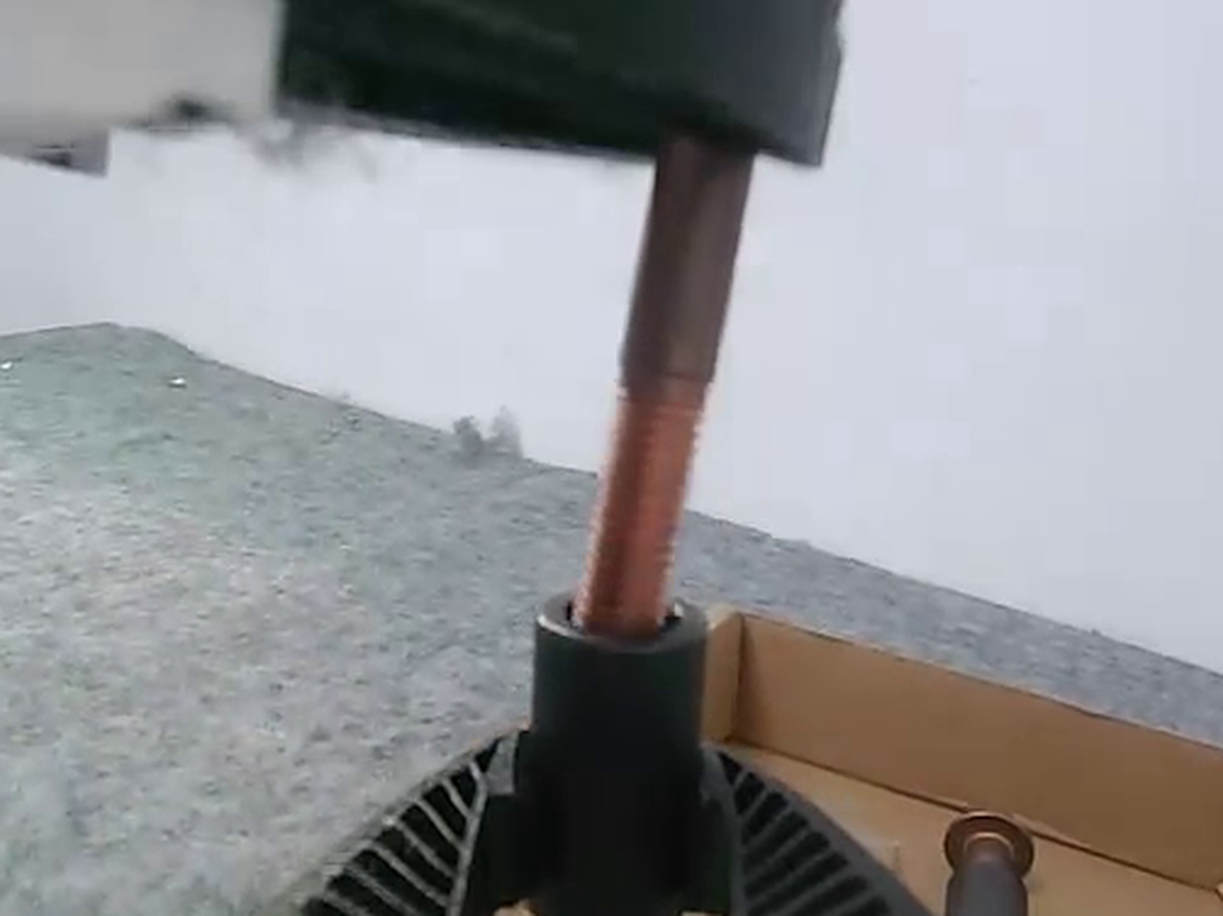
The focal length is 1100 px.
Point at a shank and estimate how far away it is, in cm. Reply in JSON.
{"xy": [656, 417], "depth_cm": 10.7}
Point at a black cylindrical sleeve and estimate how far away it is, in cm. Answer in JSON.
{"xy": [615, 734], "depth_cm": 11.1}
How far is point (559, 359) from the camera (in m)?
0.484
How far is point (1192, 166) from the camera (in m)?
0.348
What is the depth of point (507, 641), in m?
0.347
